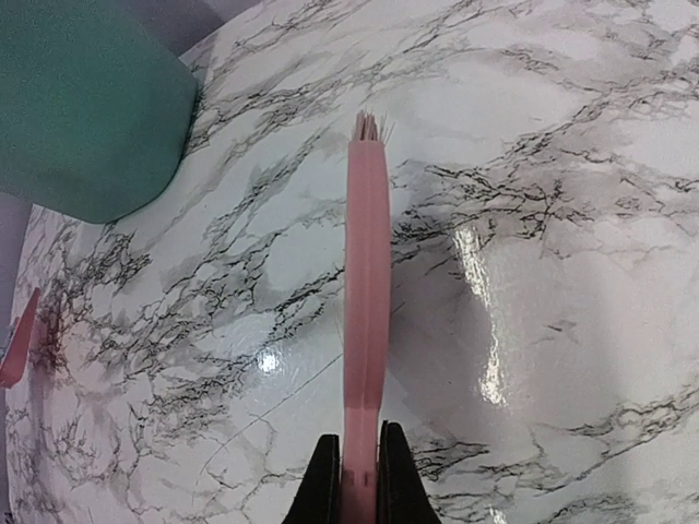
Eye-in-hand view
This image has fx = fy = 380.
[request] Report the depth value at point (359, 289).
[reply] 3 inches.
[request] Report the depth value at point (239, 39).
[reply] 15 inches.
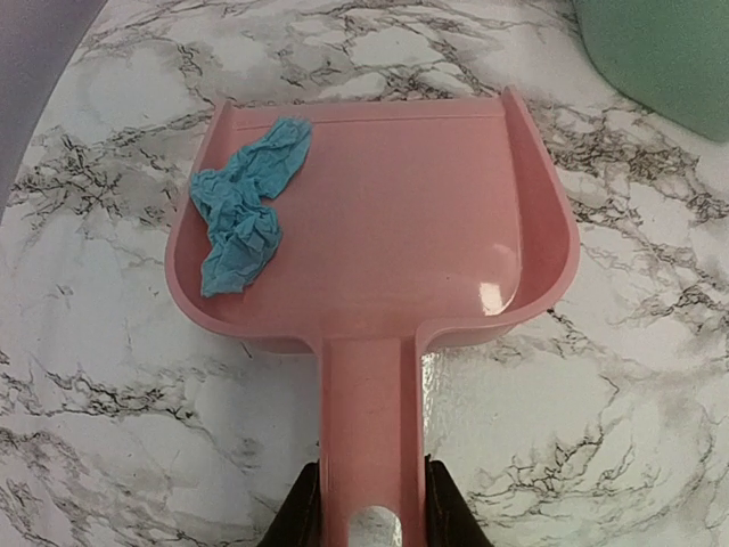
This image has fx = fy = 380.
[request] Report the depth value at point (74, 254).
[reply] 7 inches.
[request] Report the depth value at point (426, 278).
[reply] 6 inches.
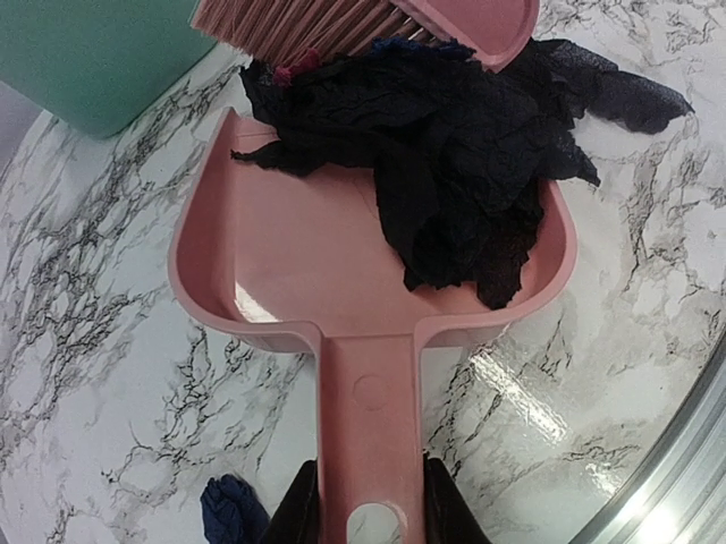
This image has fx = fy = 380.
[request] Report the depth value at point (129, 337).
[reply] 9 inches.
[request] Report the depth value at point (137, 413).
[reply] 8 inches.
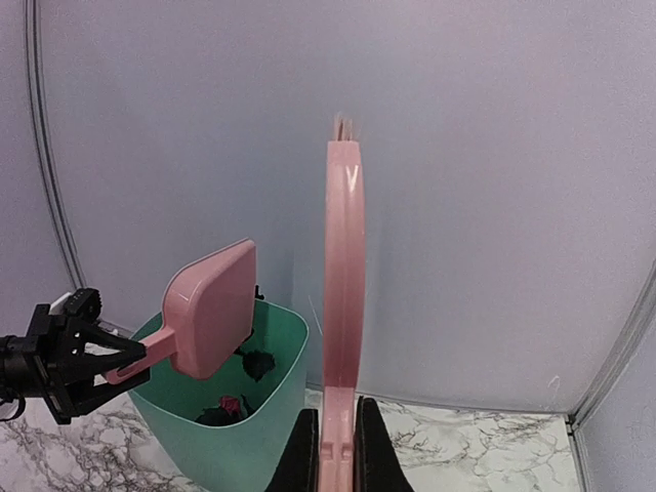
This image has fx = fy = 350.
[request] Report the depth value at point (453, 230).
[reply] 19 inches.
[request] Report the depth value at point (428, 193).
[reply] 18 inches.
